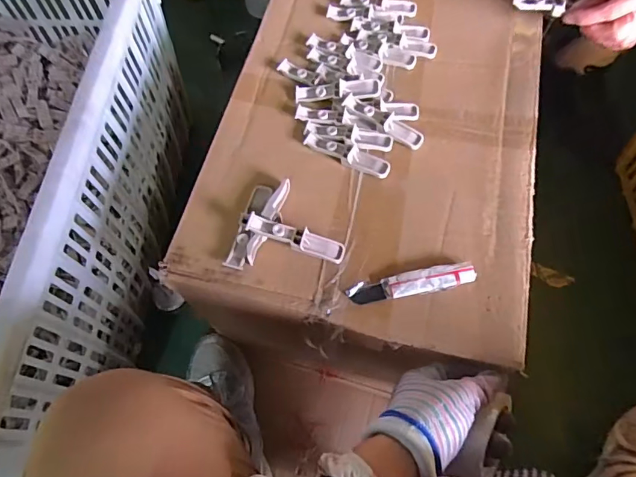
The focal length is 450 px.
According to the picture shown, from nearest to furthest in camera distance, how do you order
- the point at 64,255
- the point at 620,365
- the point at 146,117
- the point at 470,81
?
the point at 64,255
the point at 470,81
the point at 146,117
the point at 620,365

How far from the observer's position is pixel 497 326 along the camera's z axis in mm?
418

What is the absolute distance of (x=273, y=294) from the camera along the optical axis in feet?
1.432

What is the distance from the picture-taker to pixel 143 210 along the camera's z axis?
2.175 feet

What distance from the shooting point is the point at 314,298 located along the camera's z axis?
43.6 centimetres

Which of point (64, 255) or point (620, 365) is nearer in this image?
point (64, 255)

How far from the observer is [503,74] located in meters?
0.548

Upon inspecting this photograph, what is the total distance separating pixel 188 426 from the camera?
294mm

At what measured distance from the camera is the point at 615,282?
880 millimetres

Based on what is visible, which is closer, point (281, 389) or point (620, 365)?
point (281, 389)

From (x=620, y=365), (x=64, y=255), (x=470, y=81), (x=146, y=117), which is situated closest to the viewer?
(x=64, y=255)

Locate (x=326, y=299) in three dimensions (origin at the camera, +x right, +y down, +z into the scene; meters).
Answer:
(0.008, 0.059, 0.435)

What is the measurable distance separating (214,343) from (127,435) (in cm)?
43.7

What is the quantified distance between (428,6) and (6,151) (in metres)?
0.690

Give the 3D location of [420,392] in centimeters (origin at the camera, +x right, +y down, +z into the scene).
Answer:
(8.0, 12.2, 36.4)

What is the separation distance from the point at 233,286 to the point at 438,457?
23.0cm

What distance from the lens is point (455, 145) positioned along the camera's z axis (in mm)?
511

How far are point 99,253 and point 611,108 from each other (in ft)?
2.922

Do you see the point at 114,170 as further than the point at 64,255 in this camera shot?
Yes

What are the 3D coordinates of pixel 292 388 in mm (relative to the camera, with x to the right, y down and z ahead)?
(-40, 231, 696)

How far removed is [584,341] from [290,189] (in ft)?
2.432

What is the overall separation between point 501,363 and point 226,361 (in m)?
0.405

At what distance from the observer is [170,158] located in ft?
2.511
